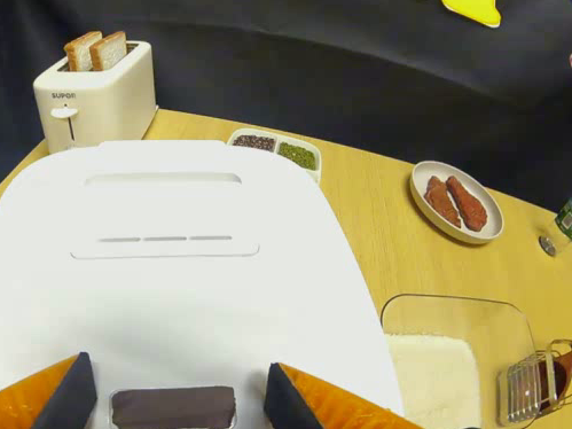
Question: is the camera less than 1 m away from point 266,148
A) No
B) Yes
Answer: B

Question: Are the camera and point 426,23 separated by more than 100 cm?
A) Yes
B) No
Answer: B

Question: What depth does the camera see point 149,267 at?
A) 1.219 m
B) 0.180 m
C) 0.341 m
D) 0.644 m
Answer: B

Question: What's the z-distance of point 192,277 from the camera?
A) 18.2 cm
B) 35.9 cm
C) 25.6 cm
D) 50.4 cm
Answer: A

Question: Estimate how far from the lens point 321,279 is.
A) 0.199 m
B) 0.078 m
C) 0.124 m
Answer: A

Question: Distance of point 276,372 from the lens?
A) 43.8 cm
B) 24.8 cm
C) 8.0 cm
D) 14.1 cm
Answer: D

